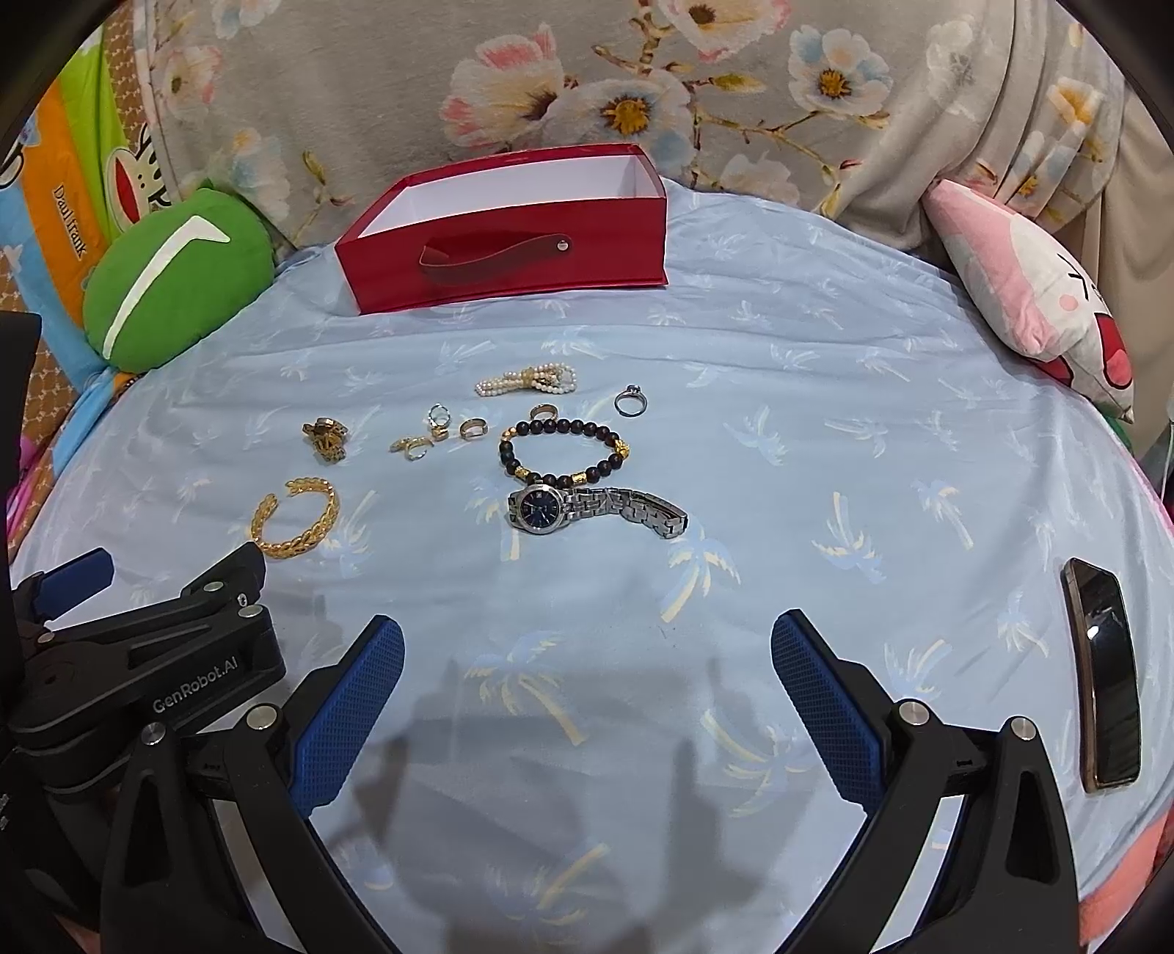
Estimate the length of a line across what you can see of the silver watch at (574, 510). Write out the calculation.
Actual span ≈ 8.6 cm
Endpoints: (509, 508), (686, 514)
Span in pixels = √((686 - 509)² + (514 - 508)²) = 177 px
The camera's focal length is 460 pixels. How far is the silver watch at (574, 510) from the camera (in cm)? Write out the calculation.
Depth = focal length · actual span / span in pixels = 460 · 8.6 / 177 = 22.4 cm
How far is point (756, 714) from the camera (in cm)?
15.6
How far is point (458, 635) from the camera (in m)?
0.184
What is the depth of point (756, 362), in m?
0.323
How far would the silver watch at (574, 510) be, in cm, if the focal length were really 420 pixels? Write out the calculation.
Depth = focal length · actual span / span in pixels = 420 · 8.6 / 177 = 20.4 cm
